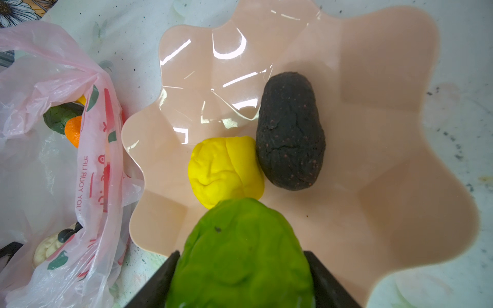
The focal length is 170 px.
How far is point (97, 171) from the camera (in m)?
0.202
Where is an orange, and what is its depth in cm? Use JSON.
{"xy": [72, 126], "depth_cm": 25.7}
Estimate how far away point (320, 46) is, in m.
0.137
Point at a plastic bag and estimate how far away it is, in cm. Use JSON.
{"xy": [55, 180], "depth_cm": 37.6}
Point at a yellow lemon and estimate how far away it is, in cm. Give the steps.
Location: (225, 172)
Edges: (189, 177), (258, 164)
Size in the image = √((258 − 189)² + (177 − 164)²) = 70 px
Real size ≈ 5.9 cm
Distance from the camera = focal length × real size ÷ size in the image = 170 × 5.9 ÷ 70 = 14.3 cm
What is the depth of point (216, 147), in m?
0.139
